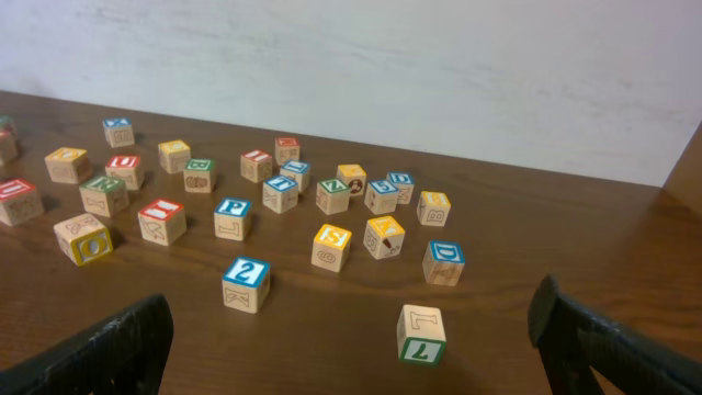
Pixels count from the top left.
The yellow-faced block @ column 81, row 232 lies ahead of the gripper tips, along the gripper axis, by 18.8 centimetres.
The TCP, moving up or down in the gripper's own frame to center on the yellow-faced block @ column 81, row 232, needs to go 8.2 centimetres down.
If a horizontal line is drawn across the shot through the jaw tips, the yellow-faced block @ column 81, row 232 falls above it.
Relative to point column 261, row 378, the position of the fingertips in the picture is higher.
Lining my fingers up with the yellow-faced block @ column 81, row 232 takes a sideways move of 22.9 centimetres left.
